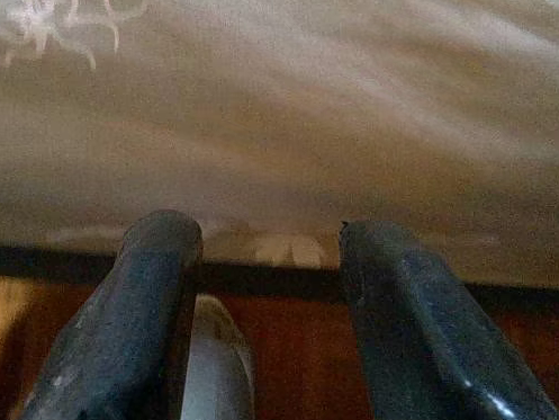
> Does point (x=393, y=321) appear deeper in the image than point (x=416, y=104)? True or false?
false
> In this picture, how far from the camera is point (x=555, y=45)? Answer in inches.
The depth is 5.4 inches.
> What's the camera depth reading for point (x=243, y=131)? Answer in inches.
5.9 inches.
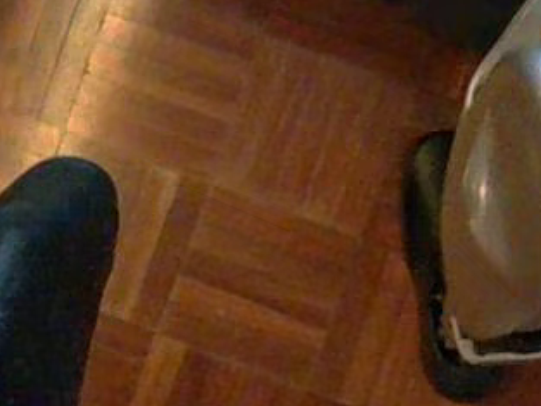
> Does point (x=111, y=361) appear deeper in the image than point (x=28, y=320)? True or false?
true
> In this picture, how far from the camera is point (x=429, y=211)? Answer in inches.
The depth is 21.2 inches.
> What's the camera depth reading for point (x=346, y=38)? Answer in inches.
22.2 inches.
